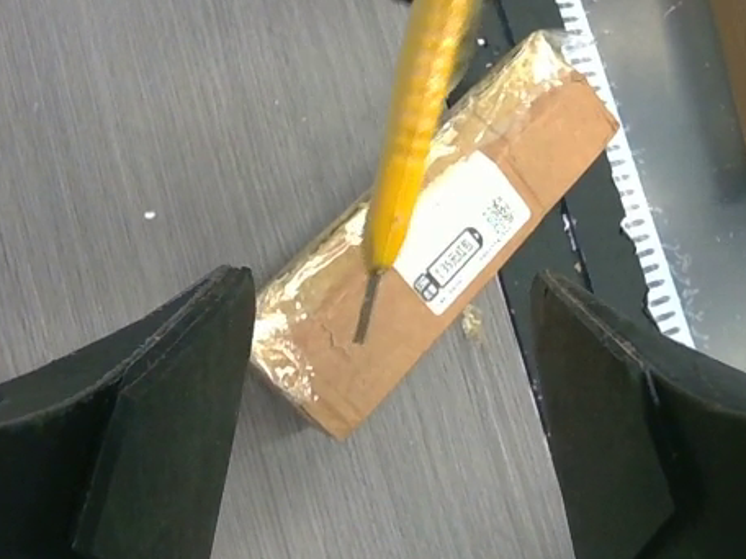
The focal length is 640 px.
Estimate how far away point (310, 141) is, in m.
0.382
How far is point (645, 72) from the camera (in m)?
0.472
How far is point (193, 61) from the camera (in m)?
0.369
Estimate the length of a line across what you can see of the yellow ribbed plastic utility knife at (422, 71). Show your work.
Physical span ≈ 1.1 cm
Endpoints: (399, 65), (451, 79)
Span in the image = √((451 - 399)² + (79 - 65)²) = 54 px
